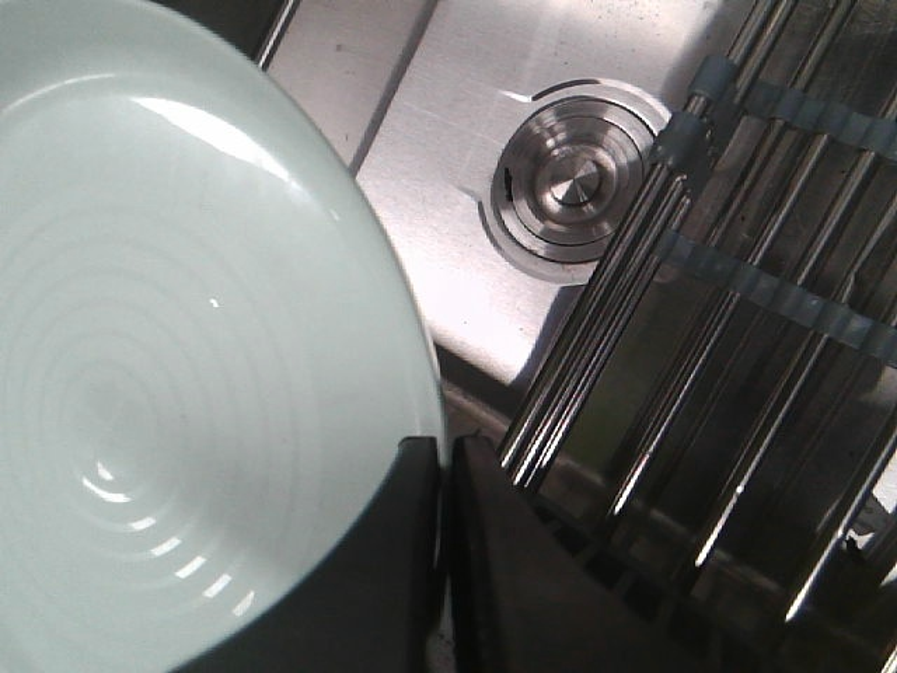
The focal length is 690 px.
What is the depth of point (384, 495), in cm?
9.3
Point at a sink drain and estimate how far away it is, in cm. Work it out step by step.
Pixel: (575, 161)
Endpoints: (519, 265), (616, 85)
Span in the image = √((616 - 519)² + (265 - 85)²) = 204 px
True span ≈ 13.6 cm
Depth = focal length × true span / span in the image = 690 × 13.6 / 204 = 46.0 cm
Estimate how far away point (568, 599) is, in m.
0.07
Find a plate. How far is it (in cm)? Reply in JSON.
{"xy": [219, 370], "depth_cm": 14.0}
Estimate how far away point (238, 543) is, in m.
0.14
